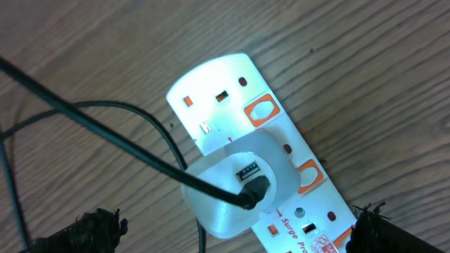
With respect to the gripper tips, the lateral displacement of the white adapter @ (246, 136) is 0.4 centimeters right.
The vertical component of the white adapter @ (246, 136)'s offset from the gripper axis, in the wrist image, is 1.0 centimeters up.
Depth-wise, along the approach, the white adapter @ (246, 136) lies in front of the fingers by 5.9 centimeters.
